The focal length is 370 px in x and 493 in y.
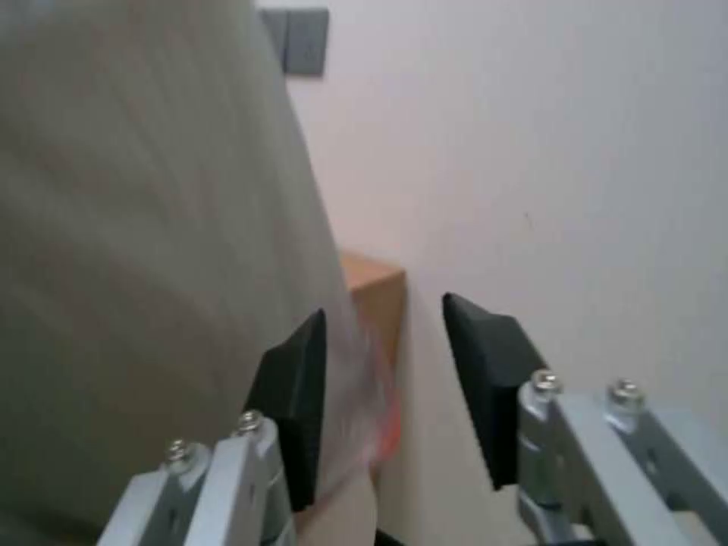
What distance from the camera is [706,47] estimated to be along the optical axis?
1.496 ft

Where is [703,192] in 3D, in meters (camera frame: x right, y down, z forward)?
(0.434, -0.081, 0.468)

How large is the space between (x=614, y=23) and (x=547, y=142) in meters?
0.137

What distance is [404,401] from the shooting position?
67.1 cm

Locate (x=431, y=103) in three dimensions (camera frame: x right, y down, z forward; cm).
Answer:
(10.8, -21.4, 60.8)

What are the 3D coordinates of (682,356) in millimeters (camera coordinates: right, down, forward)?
(427, 81, 491)

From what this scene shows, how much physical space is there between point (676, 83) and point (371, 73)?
436mm

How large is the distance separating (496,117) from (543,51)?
0.091 m

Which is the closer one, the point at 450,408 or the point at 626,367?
the point at 626,367

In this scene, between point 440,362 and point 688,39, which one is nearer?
point 688,39

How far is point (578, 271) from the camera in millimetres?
535

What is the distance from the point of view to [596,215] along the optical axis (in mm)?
520

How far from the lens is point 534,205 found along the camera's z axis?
1.816ft

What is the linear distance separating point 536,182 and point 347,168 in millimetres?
320

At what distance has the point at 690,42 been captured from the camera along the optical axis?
18.19 inches

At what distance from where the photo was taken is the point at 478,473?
2.044 feet

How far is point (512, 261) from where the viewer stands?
573 millimetres

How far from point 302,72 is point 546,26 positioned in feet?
1.377

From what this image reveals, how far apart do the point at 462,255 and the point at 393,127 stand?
8.01 inches

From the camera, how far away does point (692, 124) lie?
1.533 ft
